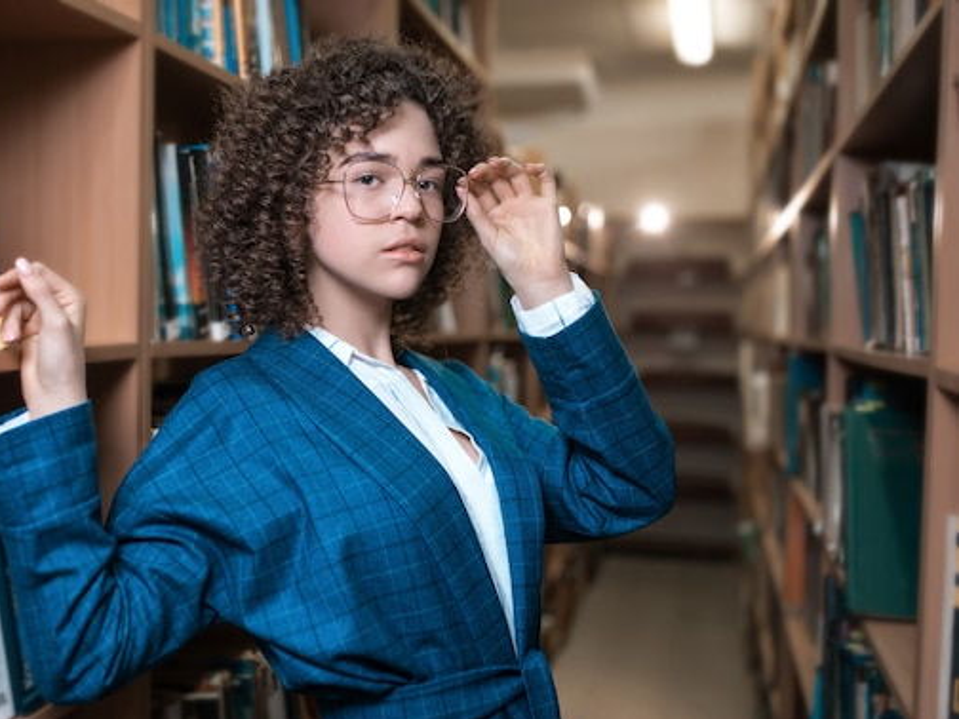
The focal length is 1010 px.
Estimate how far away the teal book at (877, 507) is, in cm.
151.4
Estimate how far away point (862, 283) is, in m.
1.70
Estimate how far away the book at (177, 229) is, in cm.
117.7
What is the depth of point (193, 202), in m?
1.20
